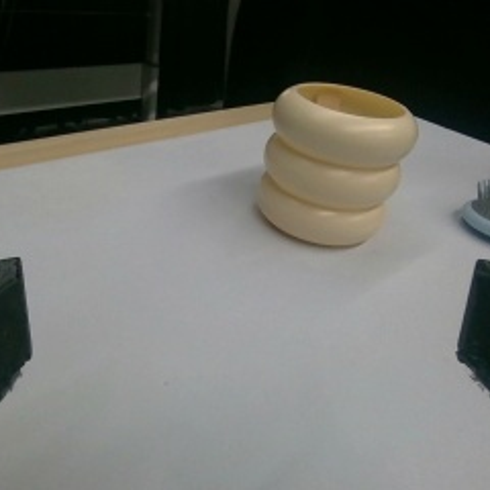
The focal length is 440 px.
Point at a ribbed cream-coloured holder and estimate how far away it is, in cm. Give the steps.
Pixel: (344, 137)
Endpoints: (266, 151), (399, 178)
Size in the image = √((399 − 266)² + (178 − 151)²) = 136 px
Physical size ≈ 9.5 cm
Distance = focal length × physical size / size in the image = 440 × 9.5 / 136 = 30.7 cm
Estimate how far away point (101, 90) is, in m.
1.762
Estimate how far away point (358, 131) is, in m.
0.282
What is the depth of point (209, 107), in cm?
260.6
